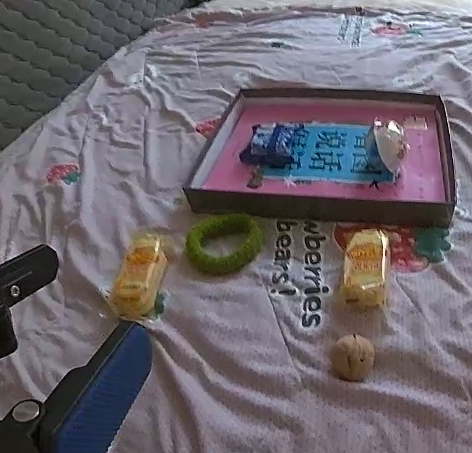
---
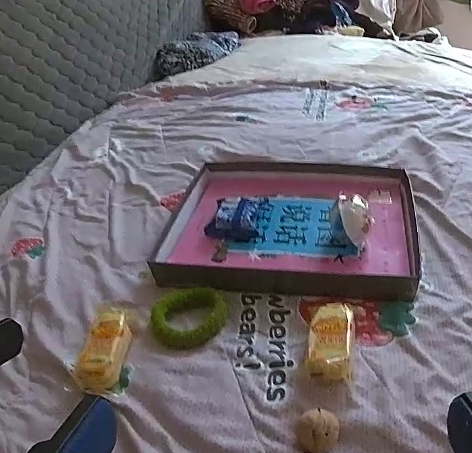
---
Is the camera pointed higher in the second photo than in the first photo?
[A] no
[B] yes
B
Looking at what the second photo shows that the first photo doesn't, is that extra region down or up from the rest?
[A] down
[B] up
B
